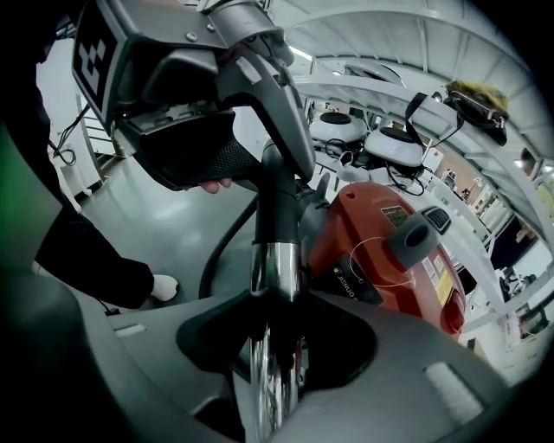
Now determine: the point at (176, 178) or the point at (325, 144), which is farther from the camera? The point at (325, 144)
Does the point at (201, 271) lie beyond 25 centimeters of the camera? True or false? True
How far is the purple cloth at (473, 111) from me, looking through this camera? Not in the image
